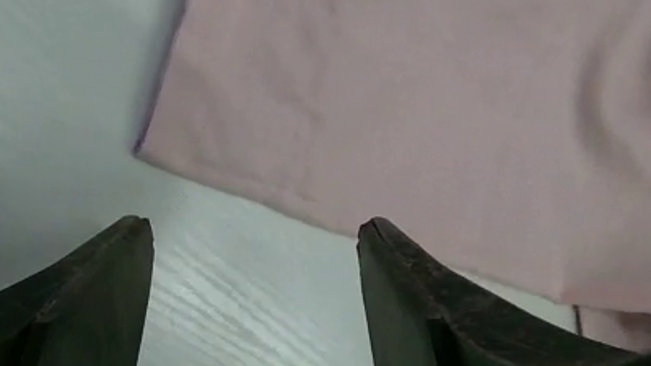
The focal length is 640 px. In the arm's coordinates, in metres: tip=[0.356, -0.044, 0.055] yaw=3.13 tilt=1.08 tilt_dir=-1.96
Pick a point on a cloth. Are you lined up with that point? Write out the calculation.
Cloth: at (596, 143)
Where the gripper would land if lowered vertically: (181, 227)
Error right in the image ≈ 0.195 m
Error up in the image ≈ 0.032 m
Image right, in the arm's axes = (cos(yaw), sin(yaw)) = (cos(3.13), sin(3.13)) = (-1.000, 0.012)
Image up, in the arm's axes = (-sin(yaw), cos(yaw)) = (-0.012, -1.000)
Move = error right × image right + error up × image up = 0.195 × (-1.000, 0.012) + 0.032 × (-0.012, -1.000) = (-0.195, -0.030) m
Goal = tip + move = (0.356, -0.044) + (-0.195, -0.030) = (0.161, -0.074) m
Distance to move = √((-0.195)² + (-0.030)²) = 0.197 m
Lined up (within 0.02 m)? 0.197 ≥ 0.02, so no
